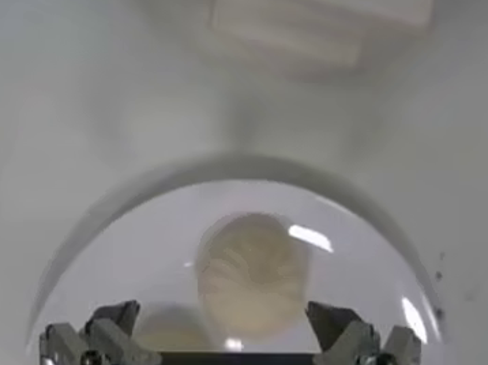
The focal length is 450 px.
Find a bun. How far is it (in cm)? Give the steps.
Position in the image: (252, 268)
Opposite edges: (247, 339), (254, 213)
Size in pixels = sqrt((254 - 247)**2 + (339 - 213)**2) = 126 px
Actual size ~ 9.6 cm
Distance = focal length * actual size / size in pixels = 450 * 9.6 / 126 = 34.3 cm
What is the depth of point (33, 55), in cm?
35.1
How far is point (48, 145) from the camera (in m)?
0.345
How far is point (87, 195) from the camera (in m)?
0.344
